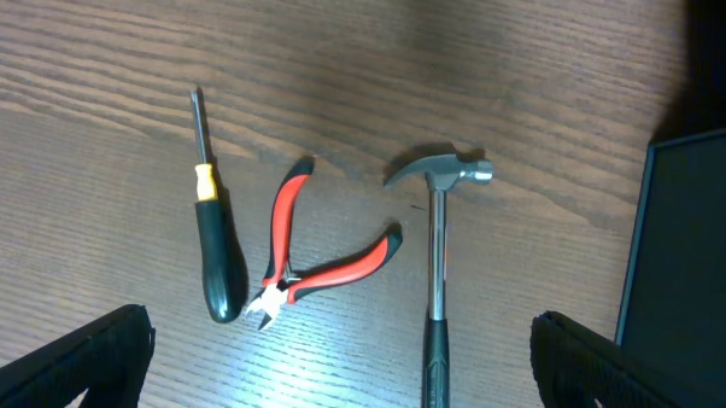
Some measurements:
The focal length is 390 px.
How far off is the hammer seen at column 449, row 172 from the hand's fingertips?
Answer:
170 mm
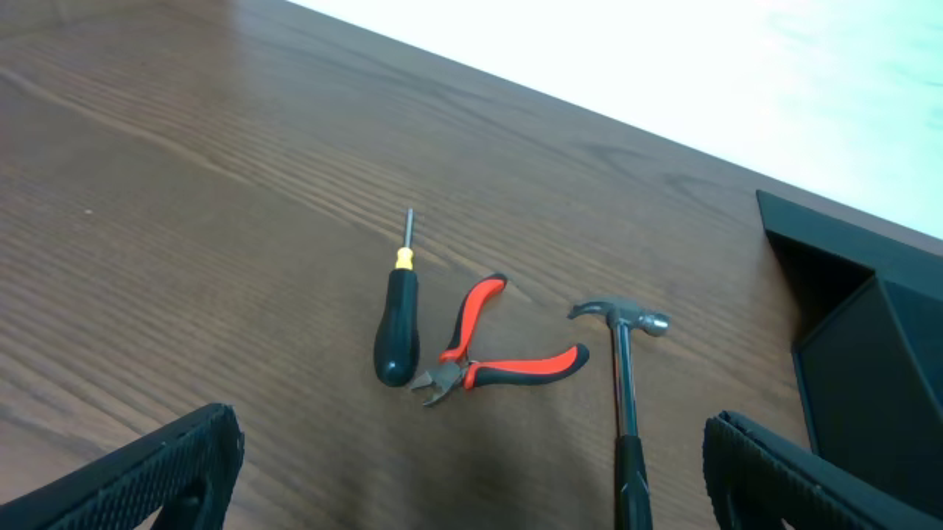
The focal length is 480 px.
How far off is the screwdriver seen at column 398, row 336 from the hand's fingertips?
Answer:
168 mm
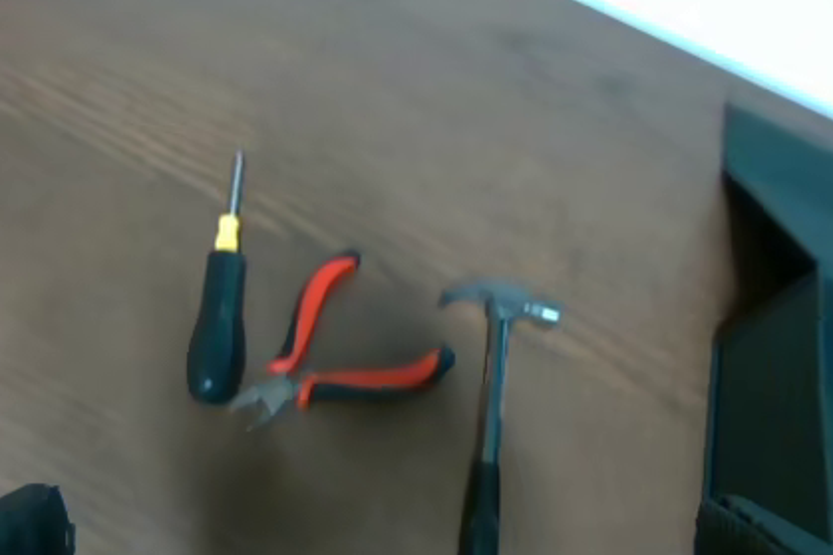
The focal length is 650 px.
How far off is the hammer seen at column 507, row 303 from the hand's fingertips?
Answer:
262 mm
